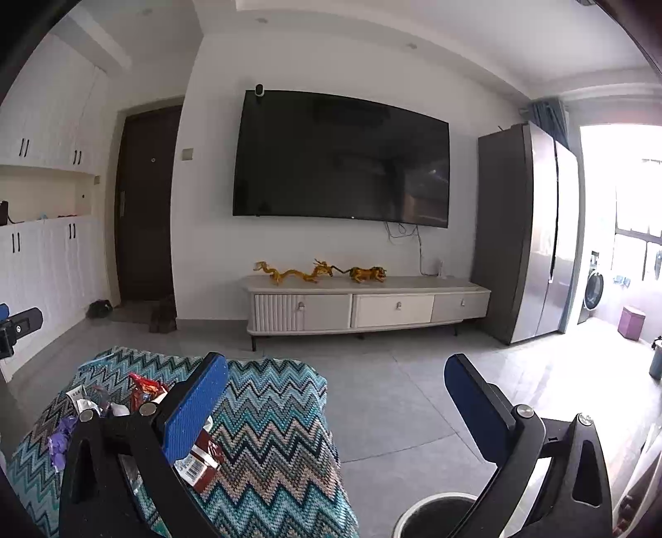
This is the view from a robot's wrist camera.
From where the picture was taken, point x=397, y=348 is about 1.6 metres away.
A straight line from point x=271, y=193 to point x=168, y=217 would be 1.2 metres long.
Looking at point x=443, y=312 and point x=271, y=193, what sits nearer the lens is point x=271, y=193.
